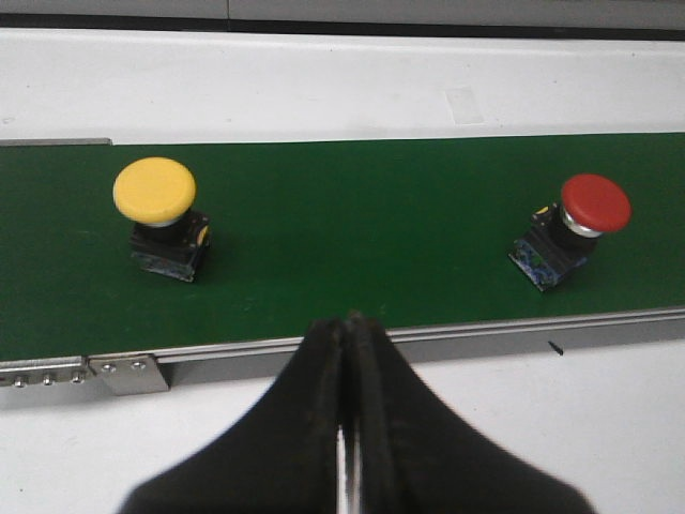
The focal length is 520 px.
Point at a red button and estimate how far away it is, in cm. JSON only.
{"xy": [595, 202], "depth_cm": 28.7}
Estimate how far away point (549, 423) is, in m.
0.366
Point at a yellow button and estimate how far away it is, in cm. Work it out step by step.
Position in the image: (155, 186)
Endpoints: (154, 157), (154, 223)
Apparent span = 223 - 157 = 66 px
Actual span ≈ 3.5 cm
Depth = focal length × actual span / apparent span = 520 × 3.5 / 66 = 27.6 cm
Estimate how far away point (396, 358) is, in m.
0.098
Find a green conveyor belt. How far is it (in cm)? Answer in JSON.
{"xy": [396, 230], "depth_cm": 35.1}
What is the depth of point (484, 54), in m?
0.565
